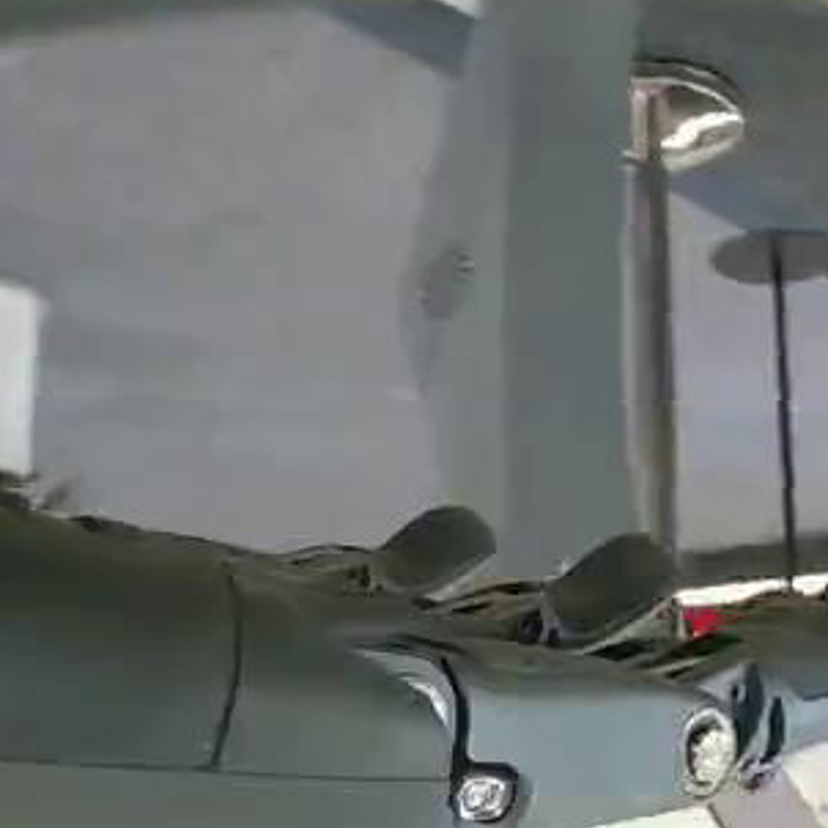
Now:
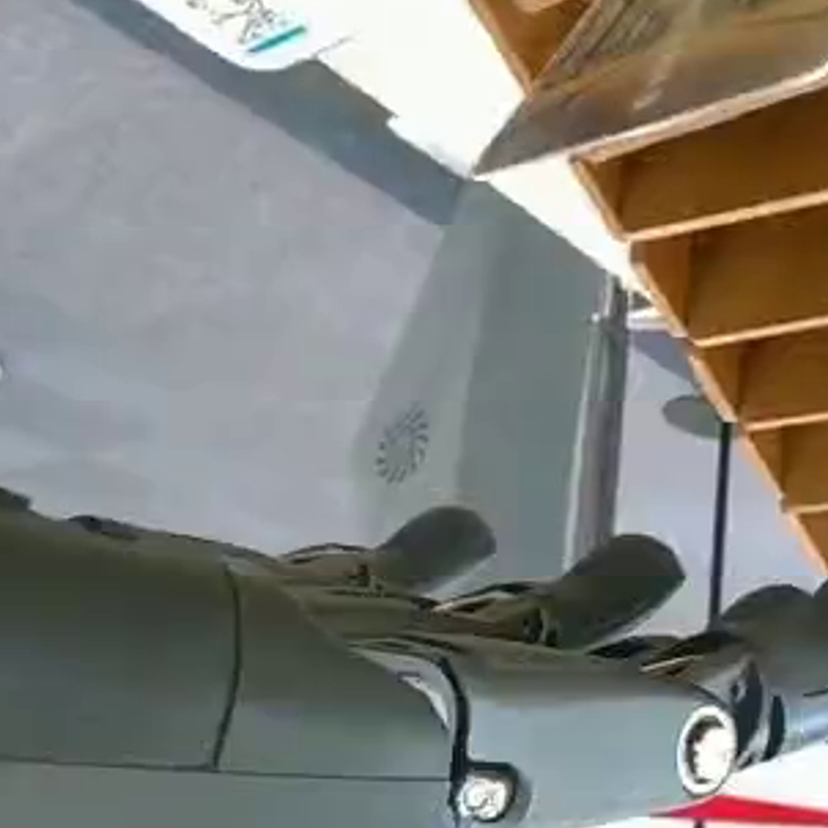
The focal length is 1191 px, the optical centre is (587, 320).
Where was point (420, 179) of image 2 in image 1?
[430, 30]
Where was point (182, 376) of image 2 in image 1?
[224, 288]
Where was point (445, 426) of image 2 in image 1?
[486, 262]
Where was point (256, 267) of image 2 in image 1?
[278, 155]
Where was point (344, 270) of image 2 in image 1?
[367, 145]
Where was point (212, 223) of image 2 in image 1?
[227, 111]
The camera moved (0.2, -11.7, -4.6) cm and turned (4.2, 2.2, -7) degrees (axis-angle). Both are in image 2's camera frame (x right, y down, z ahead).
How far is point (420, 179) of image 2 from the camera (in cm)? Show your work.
Match in image 1: (430, 30)
Lens distortion: small
With the camera's turn undone = (430, 30) rotated by (-4.2, -2.2, 7) degrees = (417, 100)
Shift in y = 100 - 179 = -79 px
Pixels from centre = 100 - 320 = -220 px
Depth = (focal length · move down - pixels from centre · move ahead) / shift = (1191 · (-11.7) - (-220) · (-4.6)) / (-79) = (-13934.7 - 1012) / (-79) = -14946.7 / (-79) = 189.2 cm
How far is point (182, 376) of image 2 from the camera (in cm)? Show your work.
Match in image 1: (224, 288)
Lens distortion: small
With the camera's turn undone = (224, 288) rotated by (-4.2, -2.2, 7) degrees = (175, 328)
Shift in y = 328 - 376 = -48 px
Pixels from centre = 328 - 320 = 8 px
Depth = (focal length · move down - pixels from centre · move ahead) / shift = (1191 · (-11.7) - 8 · (-4.6)) / (-48) = (-13934.7 - (-36.8)) / (-48) = -13897.9 / (-48) = 289.5 cm
